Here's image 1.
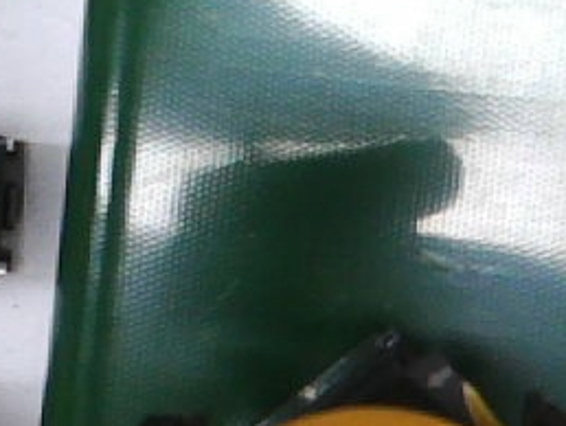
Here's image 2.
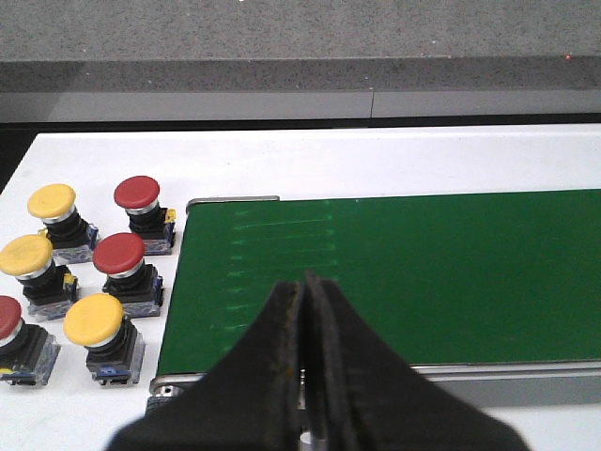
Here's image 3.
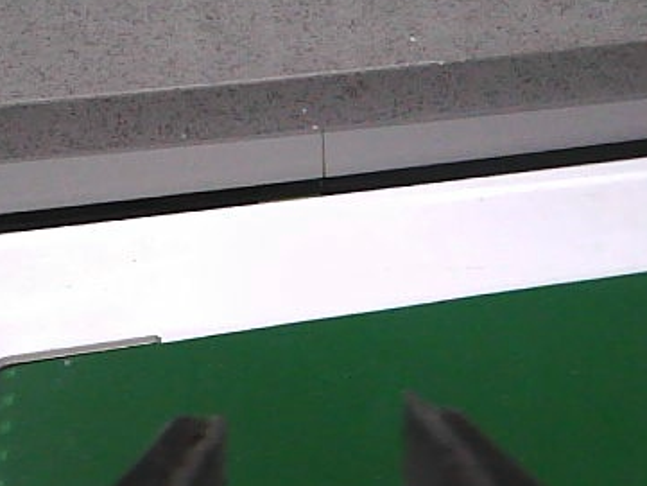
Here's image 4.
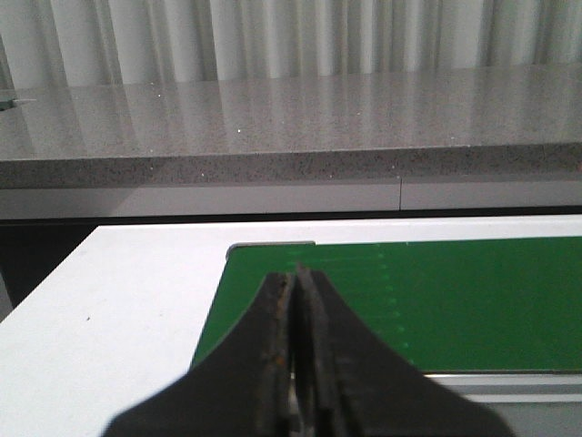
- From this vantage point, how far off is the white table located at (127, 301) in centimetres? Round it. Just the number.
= 45
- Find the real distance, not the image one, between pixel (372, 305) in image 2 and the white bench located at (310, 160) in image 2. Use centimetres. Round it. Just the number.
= 25
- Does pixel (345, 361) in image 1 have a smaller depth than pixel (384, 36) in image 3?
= yes
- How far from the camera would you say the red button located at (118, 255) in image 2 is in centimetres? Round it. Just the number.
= 35
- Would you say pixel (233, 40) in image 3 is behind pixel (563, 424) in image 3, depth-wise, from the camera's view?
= yes
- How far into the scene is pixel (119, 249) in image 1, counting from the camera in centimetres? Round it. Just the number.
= 17
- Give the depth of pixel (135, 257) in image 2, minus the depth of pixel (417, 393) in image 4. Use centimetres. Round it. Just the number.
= 28
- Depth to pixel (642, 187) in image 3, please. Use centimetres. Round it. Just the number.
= 60
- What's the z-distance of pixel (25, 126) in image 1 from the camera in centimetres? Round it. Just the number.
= 24
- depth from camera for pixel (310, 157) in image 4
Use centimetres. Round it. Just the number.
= 56
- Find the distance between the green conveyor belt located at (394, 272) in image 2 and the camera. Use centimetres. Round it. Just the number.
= 34
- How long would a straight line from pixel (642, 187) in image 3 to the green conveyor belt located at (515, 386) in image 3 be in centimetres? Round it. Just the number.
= 27
